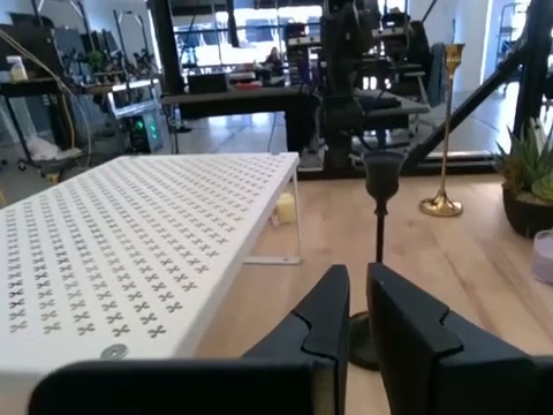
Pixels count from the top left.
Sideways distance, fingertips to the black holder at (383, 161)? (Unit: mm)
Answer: 34 right
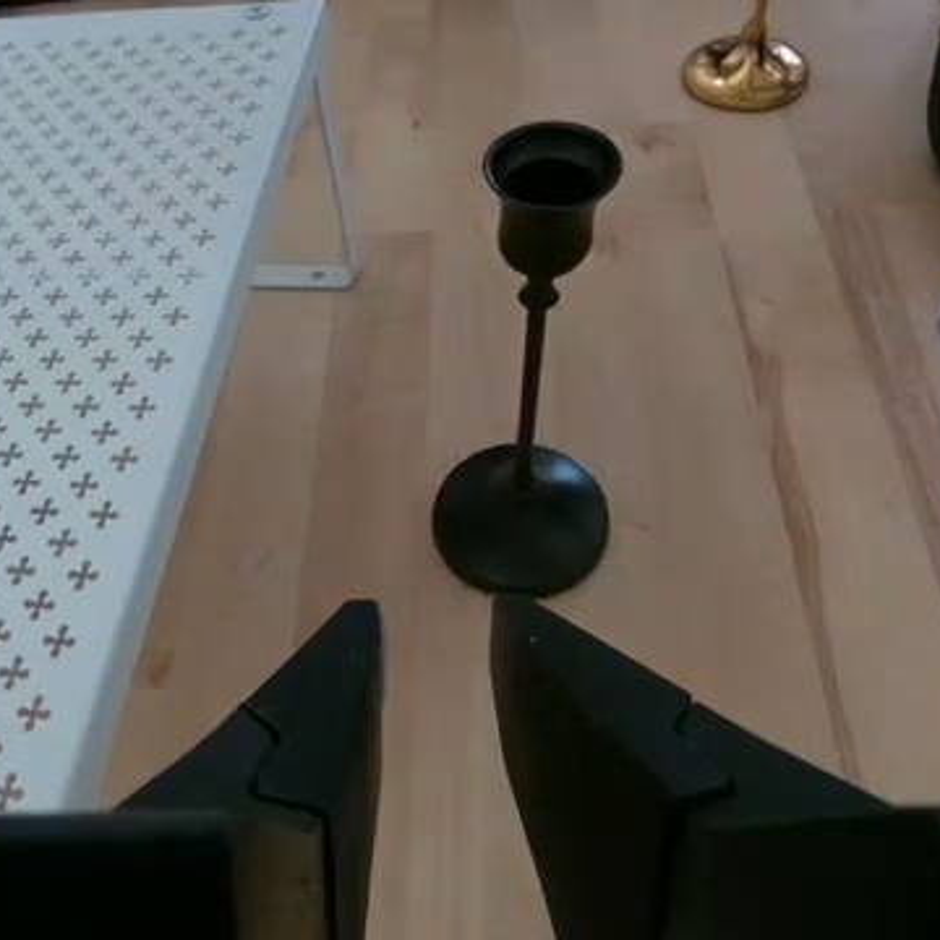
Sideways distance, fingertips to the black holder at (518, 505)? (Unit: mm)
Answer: 55 right
